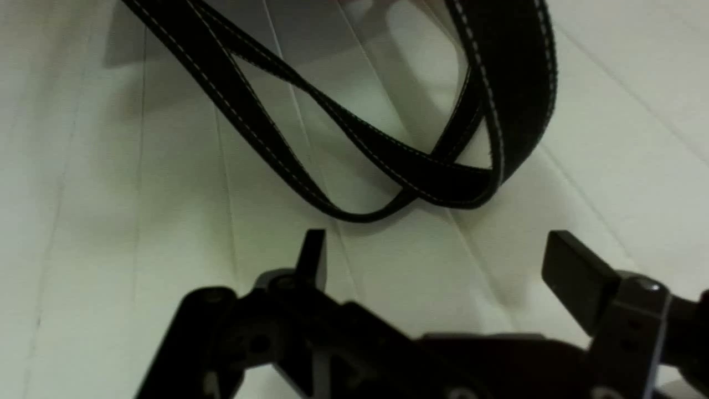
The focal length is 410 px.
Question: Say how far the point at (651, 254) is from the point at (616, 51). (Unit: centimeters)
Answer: 18.8 centimeters

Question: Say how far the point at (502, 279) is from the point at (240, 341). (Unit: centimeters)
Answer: 19.6 centimeters

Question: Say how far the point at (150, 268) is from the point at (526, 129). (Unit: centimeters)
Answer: 29.9 centimeters

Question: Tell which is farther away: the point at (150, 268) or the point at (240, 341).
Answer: The point at (150, 268)

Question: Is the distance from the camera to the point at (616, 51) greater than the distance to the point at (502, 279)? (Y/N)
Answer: Y

